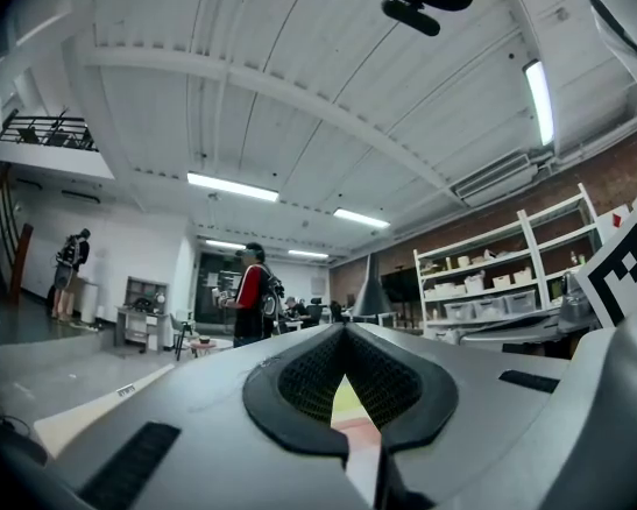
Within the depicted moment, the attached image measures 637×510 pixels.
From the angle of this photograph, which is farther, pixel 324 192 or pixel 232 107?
pixel 324 192

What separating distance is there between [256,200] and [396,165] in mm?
2512

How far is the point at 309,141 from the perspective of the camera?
6.249 feet

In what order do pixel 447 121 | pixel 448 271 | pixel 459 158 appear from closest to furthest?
pixel 447 121 < pixel 459 158 < pixel 448 271

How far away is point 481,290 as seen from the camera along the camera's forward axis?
6.779 ft

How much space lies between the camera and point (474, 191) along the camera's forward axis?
6.926 feet

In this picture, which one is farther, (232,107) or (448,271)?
(448,271)

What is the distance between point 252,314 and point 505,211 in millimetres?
4198

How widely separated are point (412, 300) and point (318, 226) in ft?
9.121

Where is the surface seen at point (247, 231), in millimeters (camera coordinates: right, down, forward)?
(-1914, -618, 4632)

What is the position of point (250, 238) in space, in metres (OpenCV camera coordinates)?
(-1.913, -0.457, 4.906)

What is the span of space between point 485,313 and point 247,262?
320.7 cm

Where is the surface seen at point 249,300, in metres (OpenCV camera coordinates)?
(-0.584, 0.392, 1.468)

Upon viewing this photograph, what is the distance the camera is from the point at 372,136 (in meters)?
1.591

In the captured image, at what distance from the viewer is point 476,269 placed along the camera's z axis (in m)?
2.335

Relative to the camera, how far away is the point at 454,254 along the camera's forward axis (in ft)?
9.436

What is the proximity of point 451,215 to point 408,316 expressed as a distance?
244.0 centimetres

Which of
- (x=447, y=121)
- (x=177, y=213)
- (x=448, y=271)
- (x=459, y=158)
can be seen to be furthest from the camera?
(x=177, y=213)

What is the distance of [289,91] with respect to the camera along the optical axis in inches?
46.77

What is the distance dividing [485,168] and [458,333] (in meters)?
2.607

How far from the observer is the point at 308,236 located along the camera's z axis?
4951mm

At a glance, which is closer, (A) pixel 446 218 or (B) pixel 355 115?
(B) pixel 355 115

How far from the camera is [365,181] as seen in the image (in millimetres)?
2583
